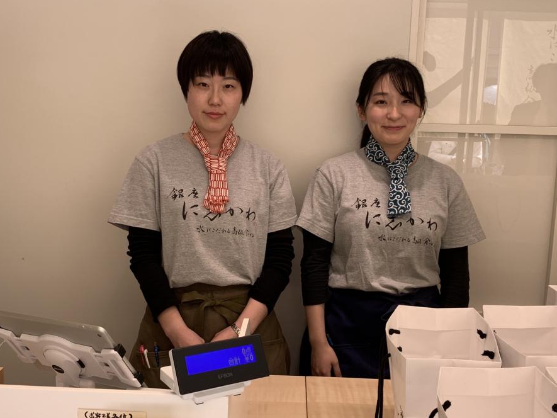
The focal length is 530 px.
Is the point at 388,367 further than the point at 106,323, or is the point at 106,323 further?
the point at 106,323

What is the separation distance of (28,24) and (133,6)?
45 cm

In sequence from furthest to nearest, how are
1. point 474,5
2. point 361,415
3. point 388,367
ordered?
point 474,5, point 388,367, point 361,415

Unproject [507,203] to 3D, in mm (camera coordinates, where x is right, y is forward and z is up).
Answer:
(992, 2295, 26)

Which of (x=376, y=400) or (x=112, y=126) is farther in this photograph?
(x=112, y=126)

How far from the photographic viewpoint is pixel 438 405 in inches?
34.8

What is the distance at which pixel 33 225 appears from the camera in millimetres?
2310

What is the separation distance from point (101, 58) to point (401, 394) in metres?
1.80

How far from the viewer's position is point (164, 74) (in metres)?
2.21

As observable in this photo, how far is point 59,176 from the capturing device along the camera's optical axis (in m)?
2.27

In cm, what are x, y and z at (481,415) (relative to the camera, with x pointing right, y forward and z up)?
(37, 98, -38)

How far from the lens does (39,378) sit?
239 centimetres

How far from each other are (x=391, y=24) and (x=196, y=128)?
0.92 metres

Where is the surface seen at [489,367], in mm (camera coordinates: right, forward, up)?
(392, 991, -295)

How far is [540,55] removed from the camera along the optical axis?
2197 millimetres

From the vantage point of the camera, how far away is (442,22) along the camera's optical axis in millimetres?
2191

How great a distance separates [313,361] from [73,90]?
4.86ft

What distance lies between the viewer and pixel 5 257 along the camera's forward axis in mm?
2333

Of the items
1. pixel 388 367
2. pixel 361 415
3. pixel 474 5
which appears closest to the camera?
pixel 361 415

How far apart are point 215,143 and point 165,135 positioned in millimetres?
355

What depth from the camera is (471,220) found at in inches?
80.3

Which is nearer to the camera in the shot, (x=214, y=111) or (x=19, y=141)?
(x=214, y=111)

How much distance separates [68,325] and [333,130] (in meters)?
1.49
